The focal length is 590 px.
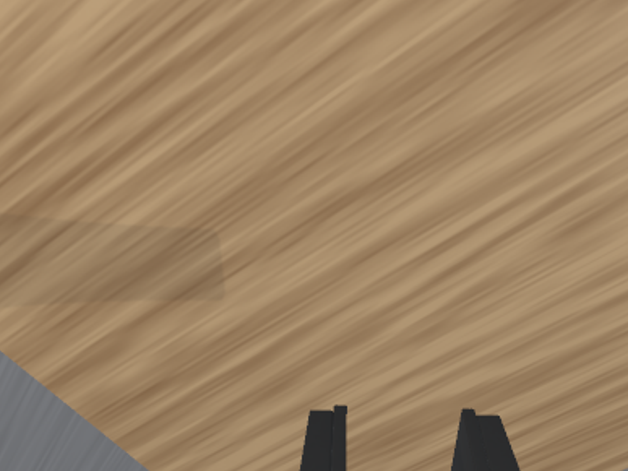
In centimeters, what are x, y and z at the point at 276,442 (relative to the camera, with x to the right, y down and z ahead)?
(-1.0, 5.8, 16.4)

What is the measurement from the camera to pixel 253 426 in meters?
0.162

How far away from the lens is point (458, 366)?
0.149 metres

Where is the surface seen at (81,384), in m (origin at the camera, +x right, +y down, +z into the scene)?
(-0.061, 0.039, 0.157)

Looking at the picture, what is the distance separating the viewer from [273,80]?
0.119m

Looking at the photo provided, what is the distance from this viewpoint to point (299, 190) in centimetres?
12.9

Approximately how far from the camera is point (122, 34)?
117 millimetres

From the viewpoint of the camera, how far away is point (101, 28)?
0.382 feet

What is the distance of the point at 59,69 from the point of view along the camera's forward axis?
4.74 inches

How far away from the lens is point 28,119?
125 mm

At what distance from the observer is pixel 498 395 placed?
153 mm
